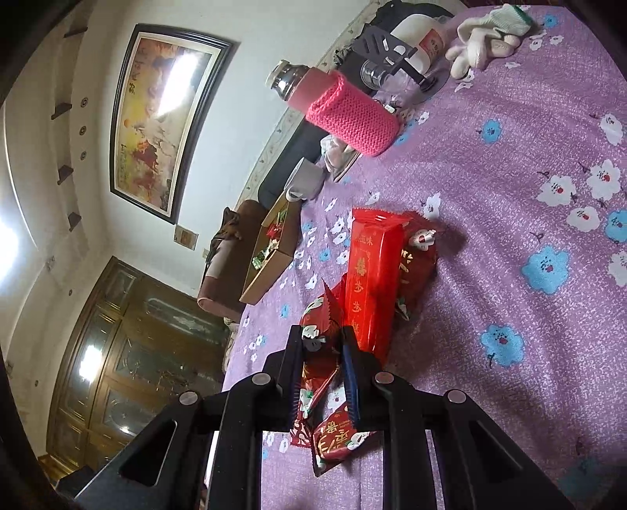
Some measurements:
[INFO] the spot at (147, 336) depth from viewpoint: 251.0 cm
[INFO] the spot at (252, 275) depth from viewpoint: 59.9 cm
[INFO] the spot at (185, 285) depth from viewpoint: 310.8 cm
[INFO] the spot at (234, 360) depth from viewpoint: 48.4 cm
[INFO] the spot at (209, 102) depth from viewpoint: 128.4 cm
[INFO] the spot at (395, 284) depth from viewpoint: 13.8 cm
